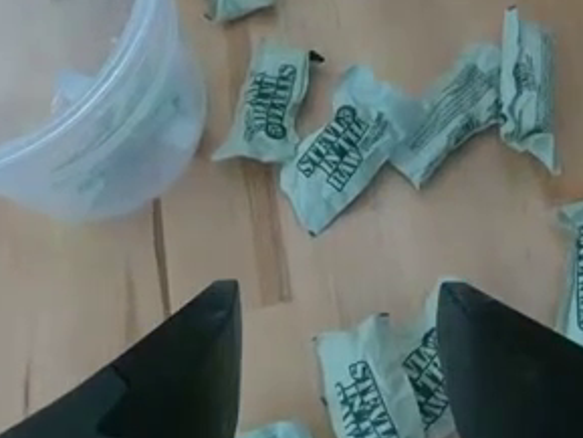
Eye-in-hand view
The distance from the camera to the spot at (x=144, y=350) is 8.0 cm.
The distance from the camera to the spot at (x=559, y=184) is 21.6 cm.
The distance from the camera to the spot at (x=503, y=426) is 8.3 cm.
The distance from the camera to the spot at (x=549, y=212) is 21.4 cm.
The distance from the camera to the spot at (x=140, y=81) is 17.6 cm.
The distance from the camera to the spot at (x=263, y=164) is 24.0 cm.
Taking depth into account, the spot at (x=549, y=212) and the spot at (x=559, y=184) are 1.1 cm apart.
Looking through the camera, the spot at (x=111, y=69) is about 16.3 cm away.
